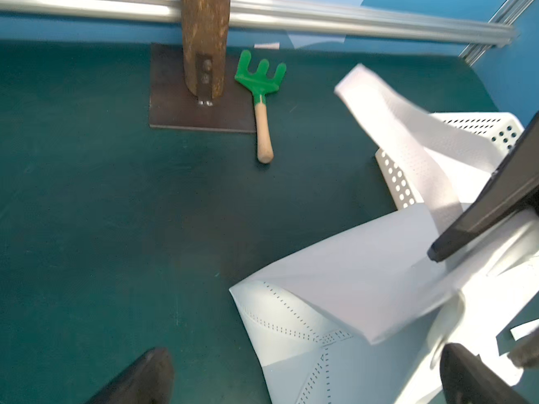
Forward distance along the gripper's axis, fingertips to the green toy rake at [259, 84]? Answer in inches. -> approximately 14.6 in
How far do I need to slide sideways to line up with the tree trunk at [204, 12]? Answer in inches. -> 4.1 in left
how far in front of the tool tip is the tree trunk at [204, 12], along the approach
Answer in inches. -> approximately 10.4 in
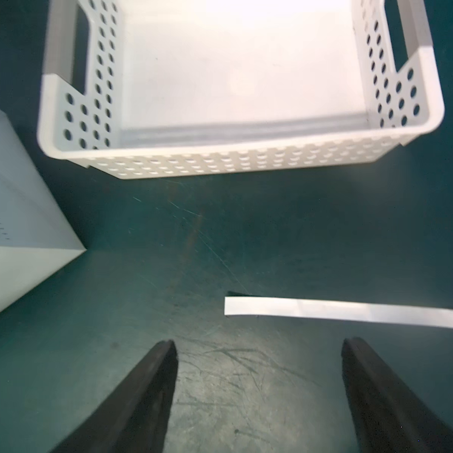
Forward distance along the gripper's axis, fingertips to the white perforated basket at [245, 157]? Answer in inches. -> approximately 5.9 in
How far do I need to slide sideways to line up with the white strip at [351, 313]? Answer in inches. -> 3.5 in right
how far in front of the tool tip is the white strip at [351, 313], along the approach
Answer in inches. -> approximately 4.7 in
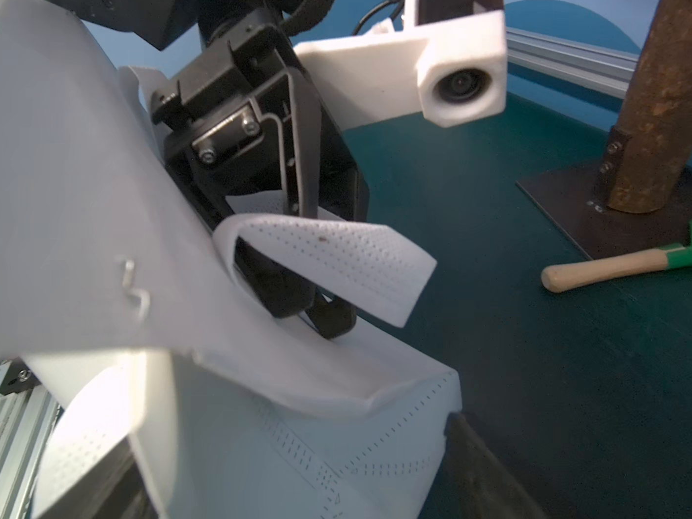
Forward distance along the gripper's axis, fingertips to the tree trunk at [671, 99]? Answer in inches. -> approximately 8.6 in
How far do I need to slide sideways to line up with the tree trunk at [671, 99]? Answer in inches. -> 11.1 in right
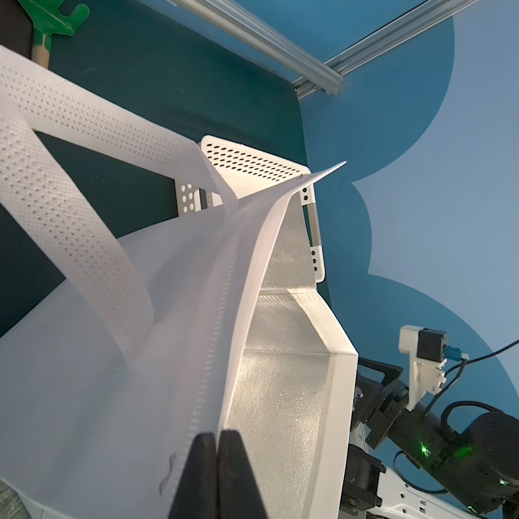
Forward distance along the gripper's axis, fingertips to the green toy rake? Answer in inches. -> approximately 14.9 in
How far do I need to slide sideways to line up with the green toy rake? Answer in inches. -> 7.6 in left
